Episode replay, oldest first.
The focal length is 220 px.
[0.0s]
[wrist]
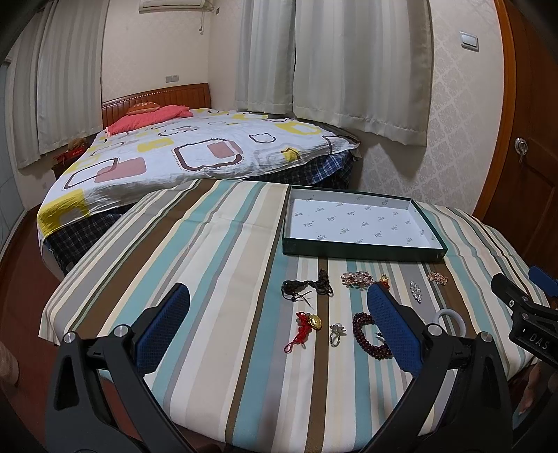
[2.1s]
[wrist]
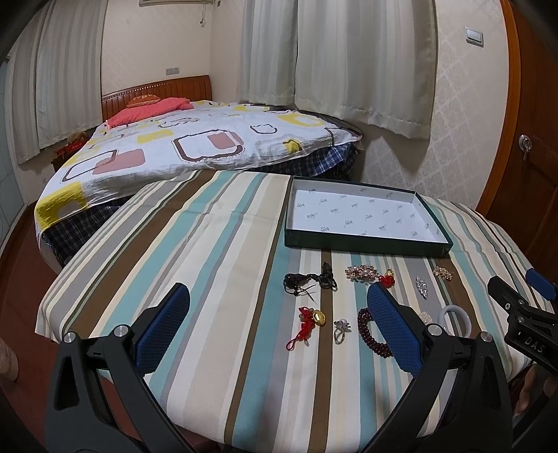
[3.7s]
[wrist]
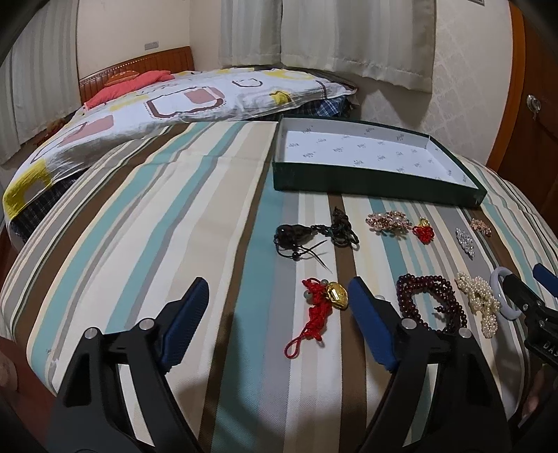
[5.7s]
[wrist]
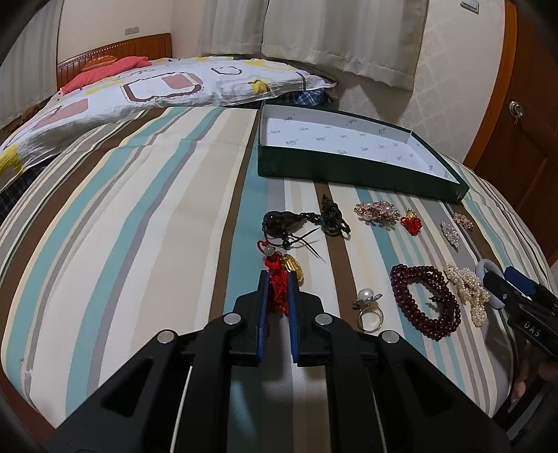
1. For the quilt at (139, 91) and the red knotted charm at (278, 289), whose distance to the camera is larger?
The quilt
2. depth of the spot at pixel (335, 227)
17.8 cm
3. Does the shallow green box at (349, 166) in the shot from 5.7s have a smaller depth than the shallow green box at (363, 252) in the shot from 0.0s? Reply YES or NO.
YES
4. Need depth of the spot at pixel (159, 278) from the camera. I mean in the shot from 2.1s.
27.8 cm
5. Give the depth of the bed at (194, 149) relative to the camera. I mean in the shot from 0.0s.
75.2 cm
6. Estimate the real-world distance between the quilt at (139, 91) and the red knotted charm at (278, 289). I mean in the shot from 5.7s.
67.3 cm
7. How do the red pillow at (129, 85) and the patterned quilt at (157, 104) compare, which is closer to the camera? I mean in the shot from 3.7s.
The patterned quilt
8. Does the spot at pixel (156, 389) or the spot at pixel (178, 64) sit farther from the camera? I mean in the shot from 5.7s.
The spot at pixel (178, 64)
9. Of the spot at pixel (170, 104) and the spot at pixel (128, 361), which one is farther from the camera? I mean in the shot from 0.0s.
The spot at pixel (170, 104)
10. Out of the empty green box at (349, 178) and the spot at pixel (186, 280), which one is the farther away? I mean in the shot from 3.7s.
The empty green box at (349, 178)
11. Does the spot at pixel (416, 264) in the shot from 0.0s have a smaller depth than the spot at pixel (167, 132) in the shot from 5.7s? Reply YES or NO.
NO
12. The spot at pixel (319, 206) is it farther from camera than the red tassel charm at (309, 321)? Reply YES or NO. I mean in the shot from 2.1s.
YES
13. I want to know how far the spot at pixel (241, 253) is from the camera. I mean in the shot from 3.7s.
17.5 cm
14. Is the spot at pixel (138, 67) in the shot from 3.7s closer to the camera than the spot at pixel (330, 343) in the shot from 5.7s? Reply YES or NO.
NO
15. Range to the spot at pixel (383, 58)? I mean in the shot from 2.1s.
69.1 cm
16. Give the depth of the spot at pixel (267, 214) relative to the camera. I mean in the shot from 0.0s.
46.7 cm
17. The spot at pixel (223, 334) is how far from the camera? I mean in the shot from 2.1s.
22.0 cm
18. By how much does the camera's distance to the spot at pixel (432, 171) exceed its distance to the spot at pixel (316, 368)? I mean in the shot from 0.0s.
60.0 cm
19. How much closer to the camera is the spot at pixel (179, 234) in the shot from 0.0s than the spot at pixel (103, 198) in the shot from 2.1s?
7.5 cm
